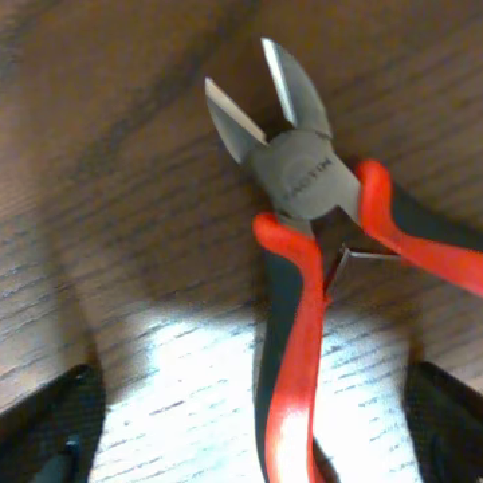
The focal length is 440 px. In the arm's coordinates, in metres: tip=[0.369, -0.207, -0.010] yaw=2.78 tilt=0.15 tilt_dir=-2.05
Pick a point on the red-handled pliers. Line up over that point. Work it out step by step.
Red-handled pliers: at (302, 175)
Where the gripper would land: (246, 399)
Gap right in the picture ≈ 0.009 m
Gap up in the picture ≈ 0.049 m
Picture right, in the arm's axes = (cos(yaw), sin(yaw)) = (cos(2.78), sin(2.78)) = (-0.935, 0.354)
Picture up, in the arm's axes = (-sin(yaw), cos(yaw)) = (-0.354, -0.935)
Move = gap right × picture right + gap up × picture up = 0.009 × (-0.935, 0.354) + 0.049 × (-0.354, -0.935) = (-0.026, -0.043) m
Goal = tip + move = (0.369, -0.207) + (-0.026, -0.043) = (0.343, -0.250) m
Distance to move = √((-0.026)² + (-0.043)²) = 0.050 m
Already lined up (within 0.02 m)? 0.050 ≥ 0.02, so no
